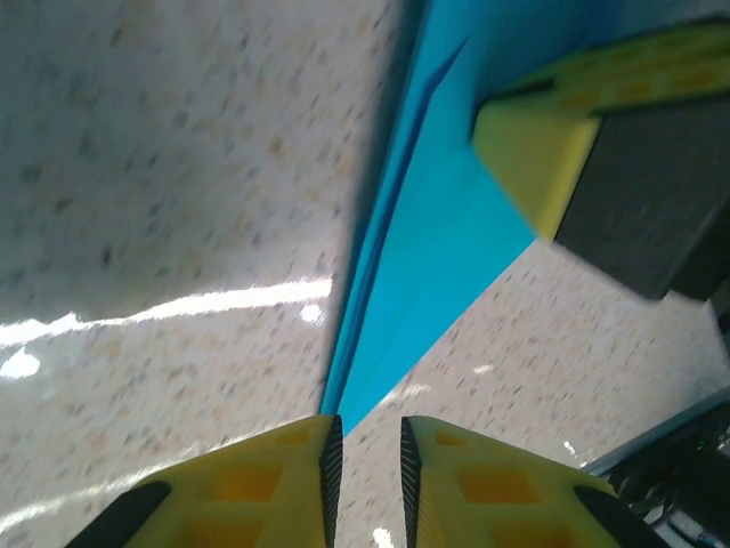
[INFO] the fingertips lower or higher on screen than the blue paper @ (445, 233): lower
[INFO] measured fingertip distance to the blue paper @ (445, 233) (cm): 7.8
